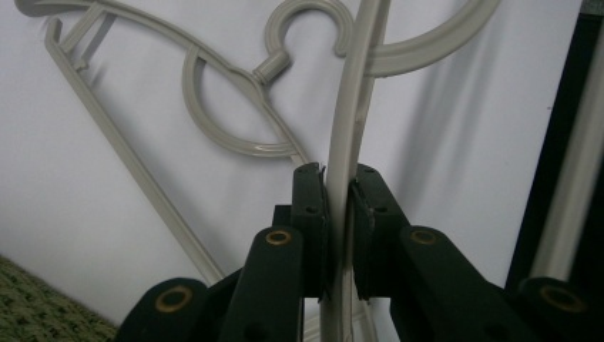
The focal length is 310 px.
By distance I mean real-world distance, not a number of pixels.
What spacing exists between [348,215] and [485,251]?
0.410 ft

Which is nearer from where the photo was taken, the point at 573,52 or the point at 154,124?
the point at 573,52

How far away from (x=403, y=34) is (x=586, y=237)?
16.0 centimetres

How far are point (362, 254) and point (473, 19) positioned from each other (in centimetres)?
7.2

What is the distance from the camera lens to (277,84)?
8.70 inches

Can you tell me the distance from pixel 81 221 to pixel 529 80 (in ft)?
1.052

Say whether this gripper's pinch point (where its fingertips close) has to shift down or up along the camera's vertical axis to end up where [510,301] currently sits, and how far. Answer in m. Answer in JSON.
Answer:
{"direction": "down", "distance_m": 0.018}

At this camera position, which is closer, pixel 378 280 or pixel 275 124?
pixel 378 280

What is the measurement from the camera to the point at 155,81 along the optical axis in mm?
242

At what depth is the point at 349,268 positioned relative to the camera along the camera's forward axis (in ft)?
0.295

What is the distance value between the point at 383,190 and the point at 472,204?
0.120 metres

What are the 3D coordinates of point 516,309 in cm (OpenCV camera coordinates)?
(4.1, 2.6, 5.8)

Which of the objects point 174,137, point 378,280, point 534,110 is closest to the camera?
point 378,280

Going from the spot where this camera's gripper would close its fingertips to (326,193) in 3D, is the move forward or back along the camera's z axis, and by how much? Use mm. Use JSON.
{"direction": "back", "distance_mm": 20}

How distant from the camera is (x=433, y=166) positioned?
18.9 cm

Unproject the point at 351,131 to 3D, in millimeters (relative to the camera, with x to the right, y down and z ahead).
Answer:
(14, -11, 89)

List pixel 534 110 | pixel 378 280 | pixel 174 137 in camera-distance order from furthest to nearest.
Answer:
pixel 174 137
pixel 534 110
pixel 378 280

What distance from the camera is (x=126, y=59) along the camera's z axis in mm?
252

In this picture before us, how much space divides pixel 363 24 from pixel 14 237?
29.9 centimetres

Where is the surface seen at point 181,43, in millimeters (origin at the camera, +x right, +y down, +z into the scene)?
(-94, -99, 238)

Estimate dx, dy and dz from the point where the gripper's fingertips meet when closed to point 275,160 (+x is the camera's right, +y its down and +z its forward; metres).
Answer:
(-0.028, -0.015, 0.096)

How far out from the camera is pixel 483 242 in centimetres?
17.5

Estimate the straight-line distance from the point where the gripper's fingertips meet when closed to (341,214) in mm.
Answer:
24

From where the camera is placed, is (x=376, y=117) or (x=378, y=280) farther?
(x=376, y=117)

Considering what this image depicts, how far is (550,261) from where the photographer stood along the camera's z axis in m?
0.164

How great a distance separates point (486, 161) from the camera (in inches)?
7.22

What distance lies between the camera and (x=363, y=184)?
0.091m
